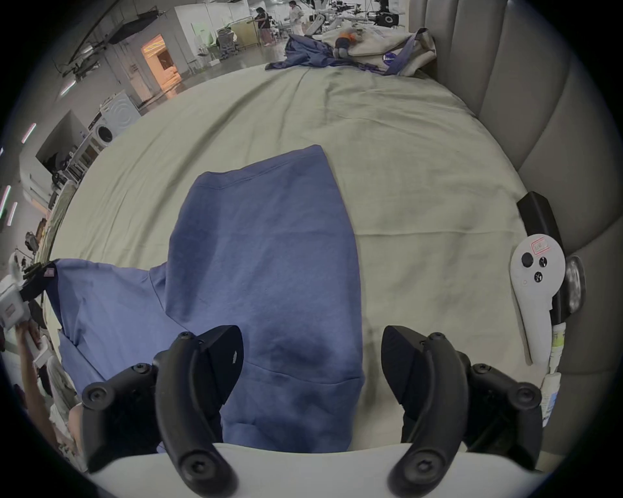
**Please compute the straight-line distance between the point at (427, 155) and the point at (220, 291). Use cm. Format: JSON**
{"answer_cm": 25.2}

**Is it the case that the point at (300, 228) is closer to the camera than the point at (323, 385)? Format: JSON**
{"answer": false}

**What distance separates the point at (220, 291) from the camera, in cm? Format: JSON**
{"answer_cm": 13.1}

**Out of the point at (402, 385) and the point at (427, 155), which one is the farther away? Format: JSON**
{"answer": "point at (427, 155)"}

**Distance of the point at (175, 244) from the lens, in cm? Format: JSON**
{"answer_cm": 13.7}

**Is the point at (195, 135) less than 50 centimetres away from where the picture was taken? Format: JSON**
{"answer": true}

